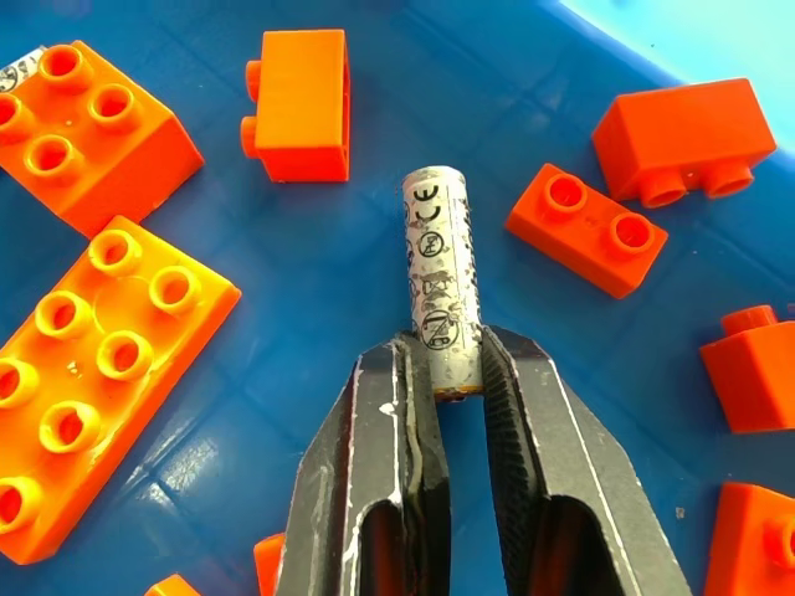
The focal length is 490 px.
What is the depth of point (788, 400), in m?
0.088
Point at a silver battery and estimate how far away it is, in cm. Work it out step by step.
Position in the image: (437, 261)
Endpoints: (431, 166), (454, 398)
Apparent span = sqrt((454 - 431)**2 + (398 - 166)**2) = 233 px
True span ~ 4.6 cm
Distance from the camera = focal length * true span / apparent span = 490 * 4.6 / 233 = 9.7 cm
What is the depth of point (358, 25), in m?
0.130
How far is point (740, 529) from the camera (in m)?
0.088
